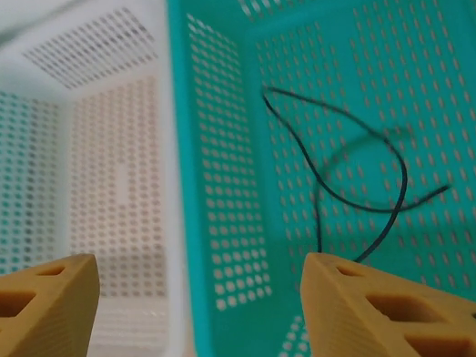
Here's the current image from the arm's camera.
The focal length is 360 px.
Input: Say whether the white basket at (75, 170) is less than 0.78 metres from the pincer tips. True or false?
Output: True.
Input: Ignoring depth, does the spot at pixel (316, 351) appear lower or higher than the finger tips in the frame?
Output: Lower.
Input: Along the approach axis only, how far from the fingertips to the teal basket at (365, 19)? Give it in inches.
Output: 11.3 inches.
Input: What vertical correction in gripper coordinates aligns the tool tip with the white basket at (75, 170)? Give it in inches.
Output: Down by 6.9 inches.
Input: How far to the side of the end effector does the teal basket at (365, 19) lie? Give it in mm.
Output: Right by 154 millimetres.
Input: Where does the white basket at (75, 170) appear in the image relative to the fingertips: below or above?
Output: Above.
